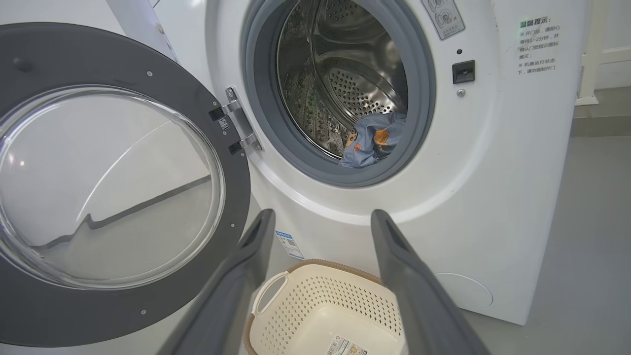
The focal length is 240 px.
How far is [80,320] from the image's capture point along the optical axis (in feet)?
0.958

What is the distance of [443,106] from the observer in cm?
27.4

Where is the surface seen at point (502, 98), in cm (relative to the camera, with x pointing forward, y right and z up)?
(22.5, 17.7, 7.5)

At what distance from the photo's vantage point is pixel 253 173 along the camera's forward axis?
0.561 m

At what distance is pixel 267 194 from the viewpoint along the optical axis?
57.5 cm

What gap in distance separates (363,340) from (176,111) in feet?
1.777

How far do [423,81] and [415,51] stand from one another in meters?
0.033

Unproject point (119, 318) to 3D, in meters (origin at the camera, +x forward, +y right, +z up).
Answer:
(0.326, -0.281, -0.202)

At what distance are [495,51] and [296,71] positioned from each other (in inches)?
16.29

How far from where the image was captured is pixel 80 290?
0.971ft

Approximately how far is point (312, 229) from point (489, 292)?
1.092 ft

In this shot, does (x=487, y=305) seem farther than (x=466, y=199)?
Yes

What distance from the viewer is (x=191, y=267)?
1.341ft

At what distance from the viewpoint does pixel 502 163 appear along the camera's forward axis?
0.254 metres

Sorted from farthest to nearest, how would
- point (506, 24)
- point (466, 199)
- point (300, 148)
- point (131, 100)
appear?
point (300, 148) > point (131, 100) > point (466, 199) > point (506, 24)

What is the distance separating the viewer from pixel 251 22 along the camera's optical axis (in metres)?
0.341

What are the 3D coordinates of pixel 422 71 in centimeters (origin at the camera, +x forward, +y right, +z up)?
(26.3, 11.7, 11.6)

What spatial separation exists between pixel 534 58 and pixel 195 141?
17.99 inches

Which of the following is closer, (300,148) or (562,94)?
(562,94)

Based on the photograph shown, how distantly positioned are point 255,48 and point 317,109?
0.251m

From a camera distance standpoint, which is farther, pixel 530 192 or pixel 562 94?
pixel 530 192

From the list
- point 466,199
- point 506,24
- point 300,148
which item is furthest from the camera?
point 300,148

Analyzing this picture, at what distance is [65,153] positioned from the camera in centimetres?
30.7
